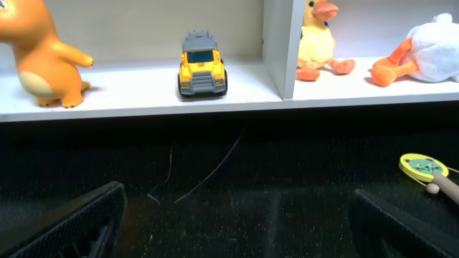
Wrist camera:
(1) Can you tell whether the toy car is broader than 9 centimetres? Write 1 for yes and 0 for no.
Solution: 0
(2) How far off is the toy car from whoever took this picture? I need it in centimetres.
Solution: 27.5
